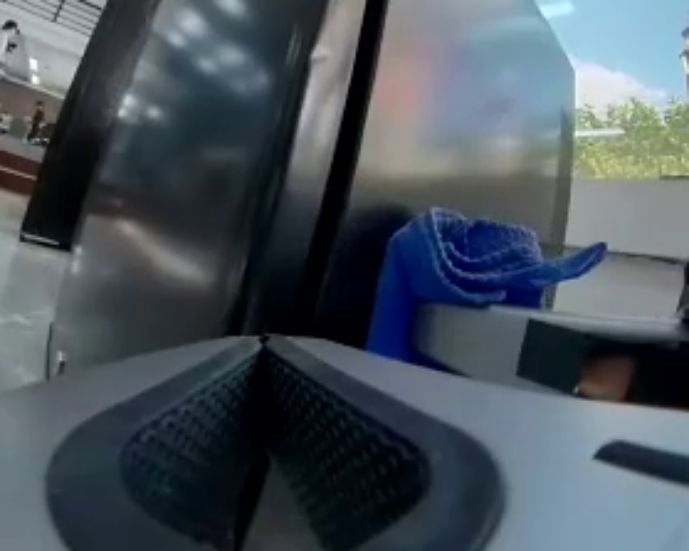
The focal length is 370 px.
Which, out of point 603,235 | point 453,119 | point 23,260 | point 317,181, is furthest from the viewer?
point 23,260

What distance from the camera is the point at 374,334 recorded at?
0.165m

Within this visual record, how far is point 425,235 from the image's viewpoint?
0.156m

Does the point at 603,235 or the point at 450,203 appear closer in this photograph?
the point at 450,203

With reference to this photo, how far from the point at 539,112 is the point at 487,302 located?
227 mm

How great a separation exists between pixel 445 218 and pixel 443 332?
0.158ft

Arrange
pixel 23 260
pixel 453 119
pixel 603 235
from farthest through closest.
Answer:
pixel 23 260
pixel 603 235
pixel 453 119

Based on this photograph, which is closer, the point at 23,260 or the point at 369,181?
the point at 369,181

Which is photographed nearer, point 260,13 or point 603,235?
point 260,13

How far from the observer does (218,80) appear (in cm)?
16.2

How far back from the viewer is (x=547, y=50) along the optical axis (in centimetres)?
29.0

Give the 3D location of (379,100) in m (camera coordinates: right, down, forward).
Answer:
(0.017, -0.073, 0.148)

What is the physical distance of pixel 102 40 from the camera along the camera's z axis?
75.5 centimetres

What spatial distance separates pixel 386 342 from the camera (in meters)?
0.164

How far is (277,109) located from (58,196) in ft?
3.391

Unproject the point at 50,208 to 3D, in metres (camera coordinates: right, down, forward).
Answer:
(-0.795, -0.135, 0.815)

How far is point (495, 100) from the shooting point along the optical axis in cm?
22.4

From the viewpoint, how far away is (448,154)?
19.3 cm

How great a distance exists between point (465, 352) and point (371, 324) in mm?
41

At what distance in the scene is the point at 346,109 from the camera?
5.59 inches

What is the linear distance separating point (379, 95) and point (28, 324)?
1.843 ft

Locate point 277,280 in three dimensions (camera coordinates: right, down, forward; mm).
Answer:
(-24, 2, 136)

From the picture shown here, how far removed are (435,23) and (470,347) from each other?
156mm
